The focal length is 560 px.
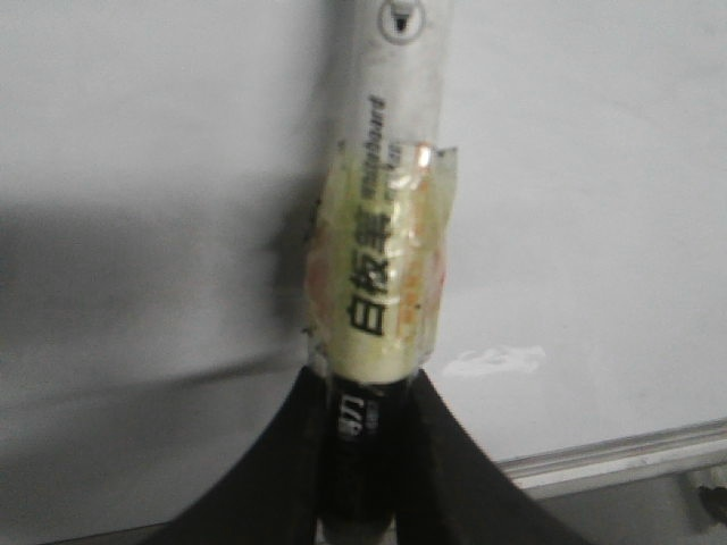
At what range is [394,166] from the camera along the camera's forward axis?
86 millimetres

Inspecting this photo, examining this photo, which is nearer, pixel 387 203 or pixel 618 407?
pixel 387 203

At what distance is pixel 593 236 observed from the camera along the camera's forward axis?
0.471 ft

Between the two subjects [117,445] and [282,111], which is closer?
[282,111]

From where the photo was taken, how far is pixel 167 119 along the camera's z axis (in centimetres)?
10.6

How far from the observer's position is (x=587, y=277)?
15.0 cm

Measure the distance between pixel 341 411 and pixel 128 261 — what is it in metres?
0.056

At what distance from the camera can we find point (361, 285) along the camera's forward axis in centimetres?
9.2

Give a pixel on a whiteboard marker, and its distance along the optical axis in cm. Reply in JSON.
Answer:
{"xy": [381, 251], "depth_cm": 8.9}

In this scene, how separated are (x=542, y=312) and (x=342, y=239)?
0.272 ft

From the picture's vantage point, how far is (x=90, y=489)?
0.482 ft

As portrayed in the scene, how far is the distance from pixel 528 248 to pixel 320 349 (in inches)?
2.52

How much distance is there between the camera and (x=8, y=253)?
0.112 meters

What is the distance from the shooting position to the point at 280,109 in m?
0.109

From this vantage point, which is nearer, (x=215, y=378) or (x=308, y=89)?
(x=308, y=89)

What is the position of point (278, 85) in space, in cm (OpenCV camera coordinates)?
(-1.6, -3.1, 10.7)

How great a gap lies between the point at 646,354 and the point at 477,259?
74mm

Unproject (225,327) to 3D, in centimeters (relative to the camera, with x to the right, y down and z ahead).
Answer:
(-3.3, 1.8, 13.2)
